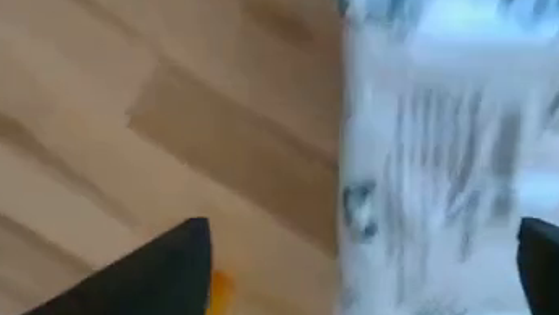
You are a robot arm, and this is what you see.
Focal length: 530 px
As far as I can tell, the white printed packet near (508, 147) is 16 cm from the camera.
Point (428, 28) is at a depth of 15 cm.
Point (62, 160) sits 25 cm from the camera.
Between point (16, 205) and point (280, 123), the one that comes first in depth is point (280, 123).
Between point (273, 110) and point (139, 286), the lens is nearest to point (139, 286).
The z-distance from the camera to point (8, 246) is 29 cm.
The direct distance between the white printed packet near (508, 147) and point (280, 123) works out to 9 cm.
